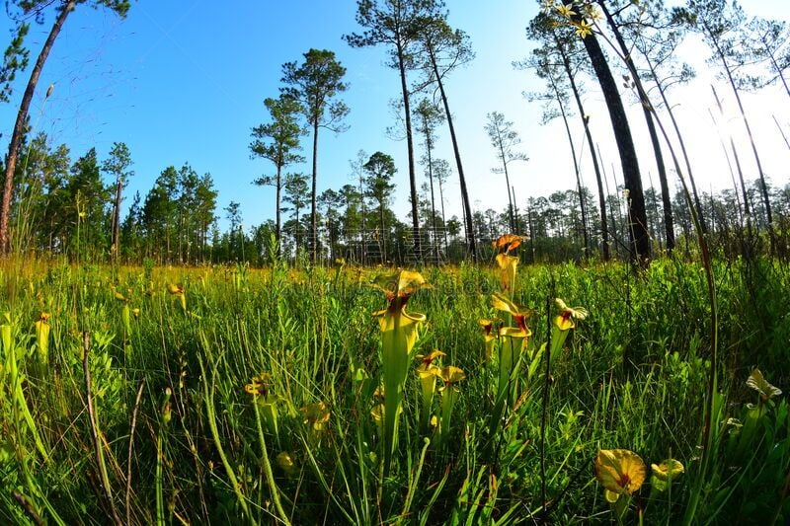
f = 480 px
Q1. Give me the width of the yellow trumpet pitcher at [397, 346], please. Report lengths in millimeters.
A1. I'd estimate 77 millimeters.

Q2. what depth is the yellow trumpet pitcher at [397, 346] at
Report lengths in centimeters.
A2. Roughly 115.8 centimeters.

